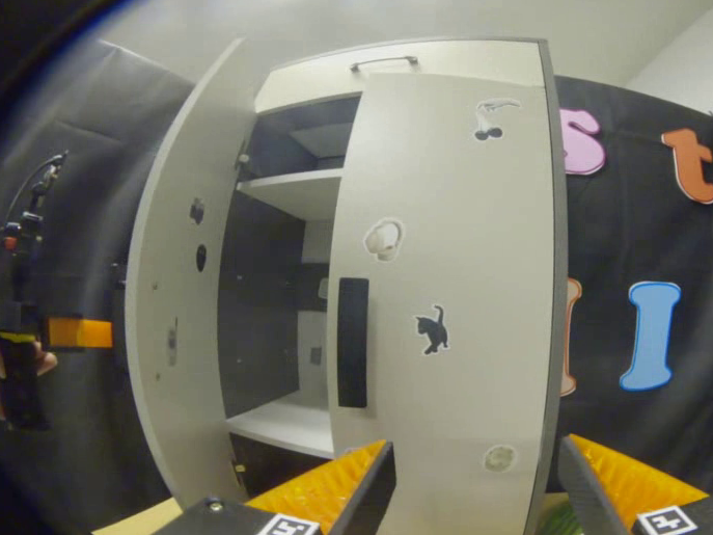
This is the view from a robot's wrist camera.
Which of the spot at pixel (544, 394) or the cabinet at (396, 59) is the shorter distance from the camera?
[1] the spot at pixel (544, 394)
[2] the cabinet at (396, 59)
1
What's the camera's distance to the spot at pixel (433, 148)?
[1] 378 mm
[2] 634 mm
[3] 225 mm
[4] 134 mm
1
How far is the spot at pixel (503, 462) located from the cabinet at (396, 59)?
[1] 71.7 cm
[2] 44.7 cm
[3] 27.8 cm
1
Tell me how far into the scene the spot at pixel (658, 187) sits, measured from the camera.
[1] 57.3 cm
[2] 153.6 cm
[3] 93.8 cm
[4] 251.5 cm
1
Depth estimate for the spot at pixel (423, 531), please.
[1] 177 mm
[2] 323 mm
2
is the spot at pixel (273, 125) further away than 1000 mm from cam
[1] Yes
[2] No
2
